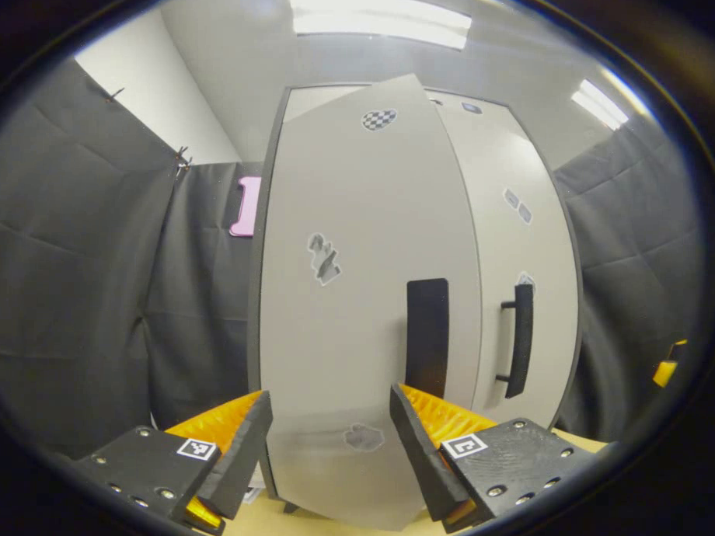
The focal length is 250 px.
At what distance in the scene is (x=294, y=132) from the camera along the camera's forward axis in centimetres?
36.8

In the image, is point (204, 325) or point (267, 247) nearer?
point (267, 247)

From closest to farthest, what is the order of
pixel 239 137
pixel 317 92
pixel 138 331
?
pixel 317 92, pixel 138 331, pixel 239 137

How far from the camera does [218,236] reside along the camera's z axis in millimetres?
931

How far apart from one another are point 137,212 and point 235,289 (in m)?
0.594

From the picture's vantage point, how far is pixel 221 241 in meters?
0.927

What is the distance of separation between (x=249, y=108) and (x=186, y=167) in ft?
4.598

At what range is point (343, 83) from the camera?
454 millimetres

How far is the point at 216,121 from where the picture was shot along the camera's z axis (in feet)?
5.882

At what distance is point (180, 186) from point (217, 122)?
5.190ft

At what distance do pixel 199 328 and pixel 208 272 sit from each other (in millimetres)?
265

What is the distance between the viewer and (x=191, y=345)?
2.503ft

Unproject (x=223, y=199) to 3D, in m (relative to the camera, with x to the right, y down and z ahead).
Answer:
(-0.613, -0.367, 0.993)

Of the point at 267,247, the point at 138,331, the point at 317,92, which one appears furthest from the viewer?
the point at 138,331

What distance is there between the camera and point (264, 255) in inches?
13.02

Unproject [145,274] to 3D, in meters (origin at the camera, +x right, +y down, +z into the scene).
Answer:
(-0.866, 0.034, 0.753)

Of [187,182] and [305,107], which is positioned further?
[187,182]

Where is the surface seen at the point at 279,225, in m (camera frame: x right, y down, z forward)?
(-0.108, -0.068, 0.332)

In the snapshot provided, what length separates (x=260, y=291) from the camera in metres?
0.319

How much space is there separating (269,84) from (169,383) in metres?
2.538

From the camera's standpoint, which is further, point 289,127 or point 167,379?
point 167,379

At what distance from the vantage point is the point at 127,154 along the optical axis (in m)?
0.603

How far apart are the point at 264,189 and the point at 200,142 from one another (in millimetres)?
2027
